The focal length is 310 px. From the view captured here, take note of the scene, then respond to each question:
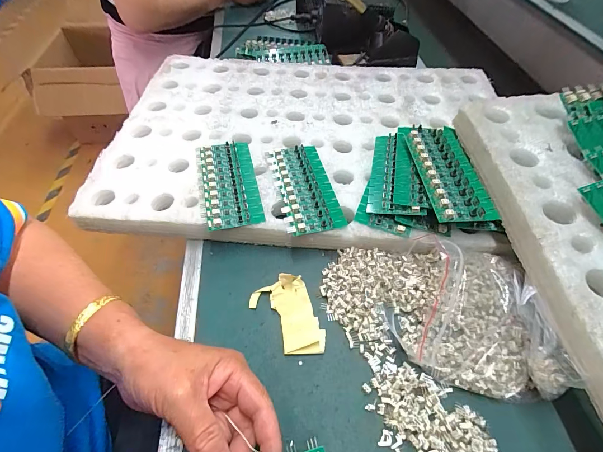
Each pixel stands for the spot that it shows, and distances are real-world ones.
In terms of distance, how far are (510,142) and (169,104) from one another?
45.9cm

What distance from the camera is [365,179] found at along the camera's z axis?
395 millimetres

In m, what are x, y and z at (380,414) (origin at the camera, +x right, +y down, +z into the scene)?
(0.067, 0.160, 0.267)

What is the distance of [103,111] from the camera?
1.266m

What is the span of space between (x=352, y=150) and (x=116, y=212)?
0.986 ft

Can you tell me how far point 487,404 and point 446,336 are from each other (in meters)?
0.061

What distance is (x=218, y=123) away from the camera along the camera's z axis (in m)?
0.452

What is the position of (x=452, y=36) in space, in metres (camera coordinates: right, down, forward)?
(0.345, -0.433, 0.717)

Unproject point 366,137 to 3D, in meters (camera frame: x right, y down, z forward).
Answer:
(0.091, -0.125, 0.443)

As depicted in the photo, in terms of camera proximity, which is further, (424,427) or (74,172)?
(74,172)

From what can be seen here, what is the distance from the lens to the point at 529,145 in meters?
0.337

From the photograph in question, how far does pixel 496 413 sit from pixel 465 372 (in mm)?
41

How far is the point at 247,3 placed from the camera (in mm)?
841

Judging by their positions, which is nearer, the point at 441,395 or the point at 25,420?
the point at 25,420

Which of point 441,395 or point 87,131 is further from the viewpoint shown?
point 87,131

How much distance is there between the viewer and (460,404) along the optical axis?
10.70 inches

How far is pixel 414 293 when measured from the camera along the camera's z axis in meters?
0.322

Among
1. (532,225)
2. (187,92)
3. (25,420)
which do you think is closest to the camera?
(25,420)

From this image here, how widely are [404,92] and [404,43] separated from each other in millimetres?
130

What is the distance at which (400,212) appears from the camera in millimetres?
344

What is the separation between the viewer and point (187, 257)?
35.9 centimetres

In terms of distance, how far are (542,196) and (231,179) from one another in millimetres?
325

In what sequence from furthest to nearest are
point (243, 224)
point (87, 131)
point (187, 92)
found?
1. point (87, 131)
2. point (187, 92)
3. point (243, 224)
